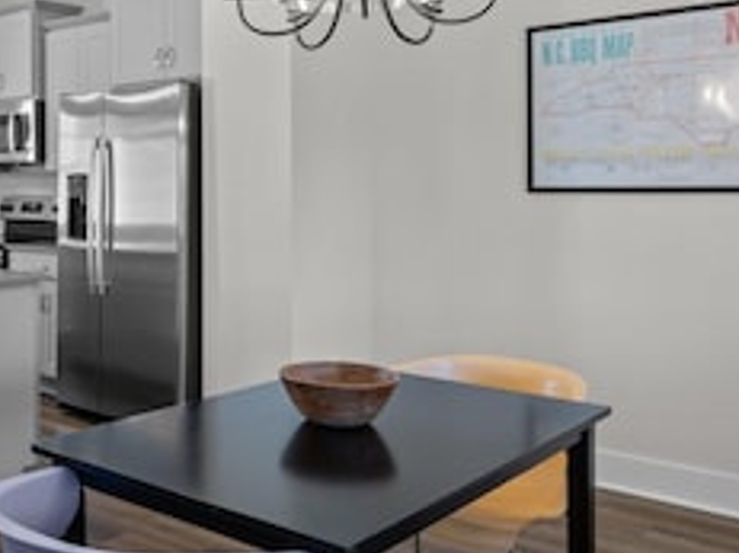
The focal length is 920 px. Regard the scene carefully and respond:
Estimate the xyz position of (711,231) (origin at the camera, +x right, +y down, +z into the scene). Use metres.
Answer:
(1.23, -0.20, 3.97)

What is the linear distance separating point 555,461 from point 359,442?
2.77 ft

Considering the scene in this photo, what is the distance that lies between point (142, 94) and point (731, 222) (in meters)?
2.55

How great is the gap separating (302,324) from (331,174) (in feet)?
2.40

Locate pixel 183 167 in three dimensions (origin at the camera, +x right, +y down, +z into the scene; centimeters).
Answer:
(-89, -52, 431)

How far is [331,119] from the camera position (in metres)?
4.41

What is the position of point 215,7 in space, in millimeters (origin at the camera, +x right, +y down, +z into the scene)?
(-729, -1282, 4246)

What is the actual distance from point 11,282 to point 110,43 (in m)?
2.07

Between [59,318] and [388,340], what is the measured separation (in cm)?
179

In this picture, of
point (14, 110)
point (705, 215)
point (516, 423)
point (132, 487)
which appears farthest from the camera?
point (14, 110)

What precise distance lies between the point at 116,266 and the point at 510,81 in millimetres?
2067

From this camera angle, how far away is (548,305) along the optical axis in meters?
4.31

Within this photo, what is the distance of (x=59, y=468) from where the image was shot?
1.72 m

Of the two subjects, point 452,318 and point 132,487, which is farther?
point 452,318

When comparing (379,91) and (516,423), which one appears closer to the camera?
(516,423)

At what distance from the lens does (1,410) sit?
3505 millimetres

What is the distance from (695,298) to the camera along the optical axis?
403 centimetres

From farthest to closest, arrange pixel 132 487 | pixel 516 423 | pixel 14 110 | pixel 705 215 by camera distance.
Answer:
pixel 14 110 > pixel 705 215 > pixel 516 423 > pixel 132 487

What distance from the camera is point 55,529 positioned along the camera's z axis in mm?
1676

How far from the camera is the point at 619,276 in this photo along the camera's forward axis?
4.16 meters

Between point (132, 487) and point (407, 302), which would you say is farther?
point (407, 302)

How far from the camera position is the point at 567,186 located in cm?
420

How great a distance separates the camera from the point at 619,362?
13.8 ft
